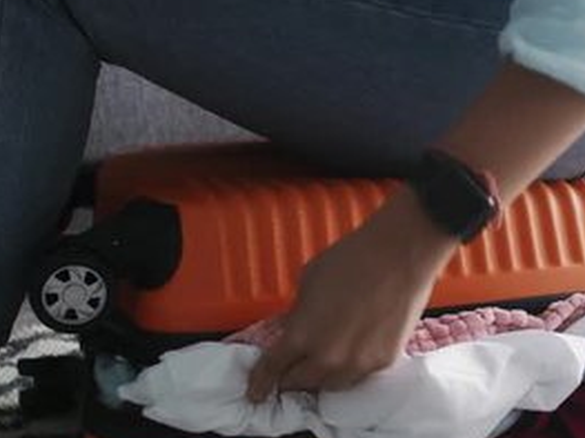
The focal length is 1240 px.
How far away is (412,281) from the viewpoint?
572 millimetres

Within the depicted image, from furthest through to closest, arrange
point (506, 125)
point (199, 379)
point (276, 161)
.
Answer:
point (276, 161), point (199, 379), point (506, 125)

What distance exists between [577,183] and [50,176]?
32 centimetres

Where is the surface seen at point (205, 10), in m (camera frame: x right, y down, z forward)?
(-0.05, -0.11, 0.69)

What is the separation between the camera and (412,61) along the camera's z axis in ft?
2.30

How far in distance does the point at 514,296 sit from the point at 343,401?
6.2 inches

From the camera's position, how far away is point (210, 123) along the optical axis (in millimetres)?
1352

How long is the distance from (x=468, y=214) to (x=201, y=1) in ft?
0.71

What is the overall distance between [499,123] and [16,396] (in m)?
0.64

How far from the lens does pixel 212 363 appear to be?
67cm

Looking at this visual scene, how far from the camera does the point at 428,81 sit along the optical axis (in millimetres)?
704

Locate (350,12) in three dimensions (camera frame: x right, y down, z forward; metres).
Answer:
(0.03, -0.11, 0.69)

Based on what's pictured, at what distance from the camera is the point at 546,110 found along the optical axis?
1.80ft

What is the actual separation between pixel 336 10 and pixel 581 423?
270mm

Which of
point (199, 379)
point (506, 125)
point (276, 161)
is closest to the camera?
point (506, 125)

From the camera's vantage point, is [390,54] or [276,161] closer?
[390,54]

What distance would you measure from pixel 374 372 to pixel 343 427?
5cm

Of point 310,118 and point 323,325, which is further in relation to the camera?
point 310,118

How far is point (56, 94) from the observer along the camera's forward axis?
714mm

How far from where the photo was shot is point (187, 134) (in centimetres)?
133

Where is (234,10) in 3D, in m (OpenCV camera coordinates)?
(-0.03, -0.11, 0.69)

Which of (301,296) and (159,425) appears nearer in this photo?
(301,296)

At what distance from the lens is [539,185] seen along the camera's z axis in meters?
0.77
